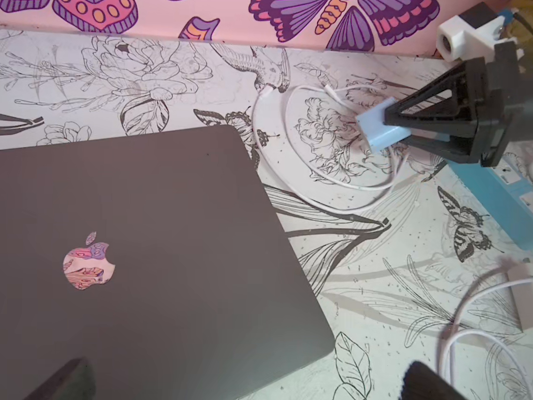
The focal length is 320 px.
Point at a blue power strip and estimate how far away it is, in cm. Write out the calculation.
Position in the image: (514, 201)
Endpoints: (488, 212), (526, 178)
Apparent size = √((526 - 488)² + (212 - 178)²) = 51 px
Actual size ≈ 5.8 cm
Depth = focal length × actual size / apparent size = 320 × 5.8 / 51 = 36.4 cm
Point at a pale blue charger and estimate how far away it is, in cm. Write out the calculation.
Position in the image: (372, 131)
Endpoints: (374, 107), (392, 143)
Apparent size = √((392 - 374)² + (143 - 107)²) = 40 px
Actual size ≈ 4.1 cm
Depth = focal length × actual size / apparent size = 320 × 4.1 / 40 = 32.8 cm
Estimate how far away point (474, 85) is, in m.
0.27
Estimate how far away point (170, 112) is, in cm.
33.1
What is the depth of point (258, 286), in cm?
23.7
